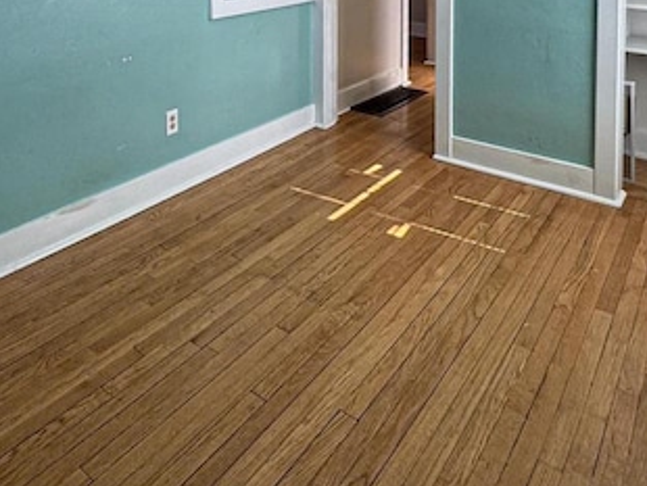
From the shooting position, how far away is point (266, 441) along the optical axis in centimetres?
226

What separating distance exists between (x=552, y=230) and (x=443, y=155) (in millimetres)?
1183

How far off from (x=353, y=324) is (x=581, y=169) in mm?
1986

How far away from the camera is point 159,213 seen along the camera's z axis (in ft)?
13.1

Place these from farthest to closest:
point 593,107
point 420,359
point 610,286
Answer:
1. point 593,107
2. point 610,286
3. point 420,359

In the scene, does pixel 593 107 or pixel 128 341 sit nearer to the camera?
pixel 128 341

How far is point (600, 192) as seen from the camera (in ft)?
13.9

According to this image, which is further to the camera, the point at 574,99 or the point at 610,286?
the point at 574,99

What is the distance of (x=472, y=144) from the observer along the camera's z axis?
188 inches

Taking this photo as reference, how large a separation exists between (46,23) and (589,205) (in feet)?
9.08

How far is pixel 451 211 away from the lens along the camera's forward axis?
407cm

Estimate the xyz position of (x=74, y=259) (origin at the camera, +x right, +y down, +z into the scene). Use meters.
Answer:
(-1.09, 0.07, 3.45)

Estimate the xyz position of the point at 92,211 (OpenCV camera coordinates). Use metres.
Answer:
(-1.09, -0.15, 3.72)

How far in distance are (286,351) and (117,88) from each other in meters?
1.72

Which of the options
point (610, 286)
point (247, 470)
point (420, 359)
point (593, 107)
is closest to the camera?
point (247, 470)

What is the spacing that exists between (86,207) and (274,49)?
1.84m

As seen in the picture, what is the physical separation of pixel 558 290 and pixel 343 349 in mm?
987

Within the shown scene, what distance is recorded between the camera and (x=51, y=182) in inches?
136

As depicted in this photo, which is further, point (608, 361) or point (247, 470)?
point (608, 361)

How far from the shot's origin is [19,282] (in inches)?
127

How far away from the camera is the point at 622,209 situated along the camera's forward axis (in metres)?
4.12

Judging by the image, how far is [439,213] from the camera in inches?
159

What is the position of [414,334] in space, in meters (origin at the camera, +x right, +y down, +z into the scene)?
(0.31, 0.32, 2.86)
